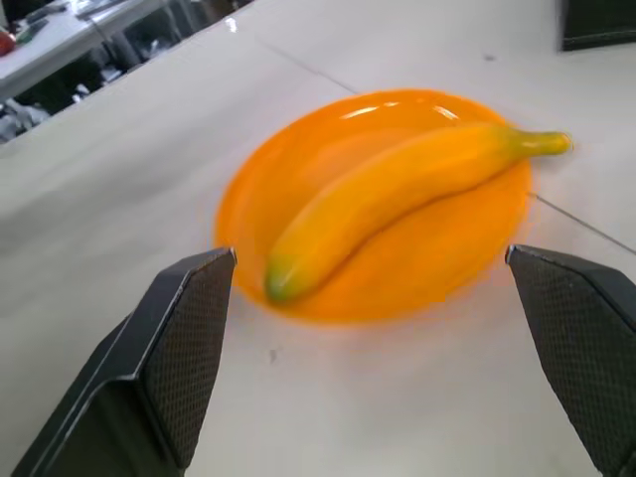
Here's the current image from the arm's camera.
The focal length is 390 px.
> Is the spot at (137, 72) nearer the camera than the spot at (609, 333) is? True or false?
False
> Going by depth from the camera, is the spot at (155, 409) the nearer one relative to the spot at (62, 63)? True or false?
True
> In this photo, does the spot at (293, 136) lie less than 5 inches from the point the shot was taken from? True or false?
False
